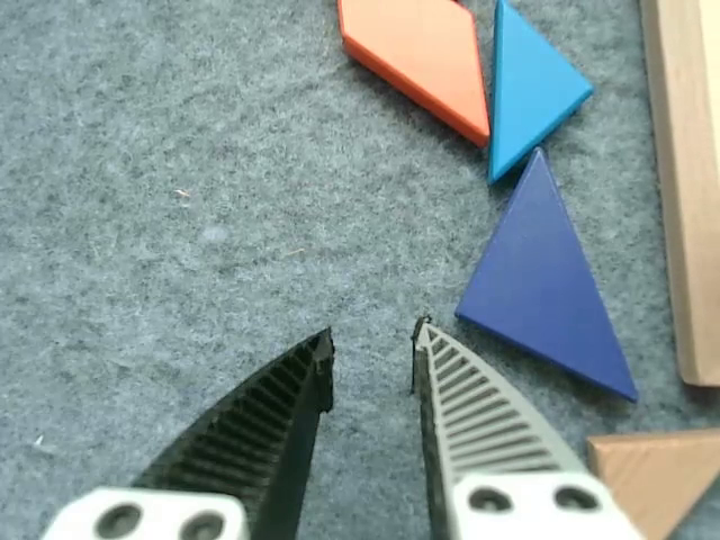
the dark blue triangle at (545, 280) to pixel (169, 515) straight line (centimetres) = 9
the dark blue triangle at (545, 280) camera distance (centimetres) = 12
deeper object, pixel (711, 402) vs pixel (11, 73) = pixel (11, 73)
